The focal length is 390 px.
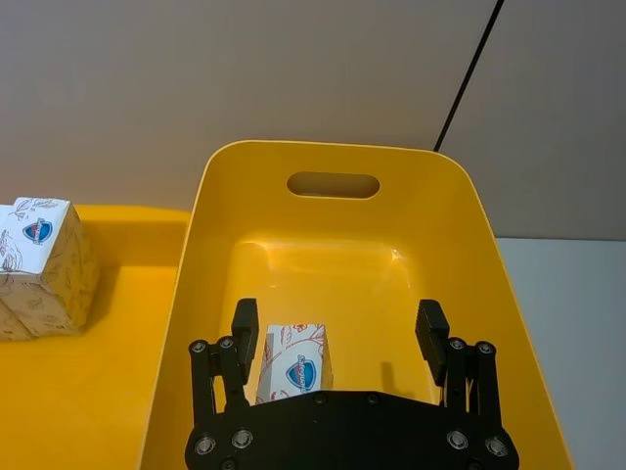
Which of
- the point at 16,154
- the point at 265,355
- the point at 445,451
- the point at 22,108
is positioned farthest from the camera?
the point at 16,154

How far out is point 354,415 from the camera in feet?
0.372

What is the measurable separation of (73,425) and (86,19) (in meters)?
0.272

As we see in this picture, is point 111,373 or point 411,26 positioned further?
point 111,373

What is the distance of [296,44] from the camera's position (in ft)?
0.793

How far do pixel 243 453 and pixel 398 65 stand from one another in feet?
0.790

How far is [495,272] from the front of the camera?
0.844 ft

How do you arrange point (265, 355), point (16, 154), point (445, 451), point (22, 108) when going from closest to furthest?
1. point (445, 451)
2. point (265, 355)
3. point (22, 108)
4. point (16, 154)

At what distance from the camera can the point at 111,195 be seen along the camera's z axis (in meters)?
0.346

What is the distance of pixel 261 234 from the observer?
1.236 feet

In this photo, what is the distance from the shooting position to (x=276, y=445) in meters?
0.108

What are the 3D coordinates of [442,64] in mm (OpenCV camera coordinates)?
(85, -114, 255)

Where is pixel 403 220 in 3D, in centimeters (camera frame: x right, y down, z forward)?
(8.5, -1.3, 36.7)

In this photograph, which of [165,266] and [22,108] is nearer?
[22,108]

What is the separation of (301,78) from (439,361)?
7.96 inches

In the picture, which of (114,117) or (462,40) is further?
(114,117)

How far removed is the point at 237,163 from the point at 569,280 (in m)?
0.339

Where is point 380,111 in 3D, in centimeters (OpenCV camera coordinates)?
(4.9, -9.2, 28.4)

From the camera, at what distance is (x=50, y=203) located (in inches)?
10.32

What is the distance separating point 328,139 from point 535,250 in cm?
25.6

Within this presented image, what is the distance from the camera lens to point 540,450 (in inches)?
8.04

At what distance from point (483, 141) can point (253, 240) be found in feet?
0.729

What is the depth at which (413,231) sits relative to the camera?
1.220 feet
